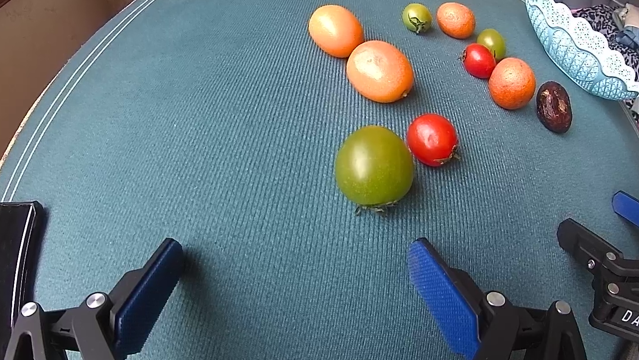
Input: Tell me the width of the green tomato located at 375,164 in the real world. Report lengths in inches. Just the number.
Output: 1.4
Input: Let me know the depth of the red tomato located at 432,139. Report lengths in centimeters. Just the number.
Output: 12.6
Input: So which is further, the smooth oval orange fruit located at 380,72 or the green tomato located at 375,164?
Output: smooth oval orange fruit
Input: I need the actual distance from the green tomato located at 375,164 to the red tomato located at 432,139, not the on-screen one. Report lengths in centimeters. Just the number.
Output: 4.3
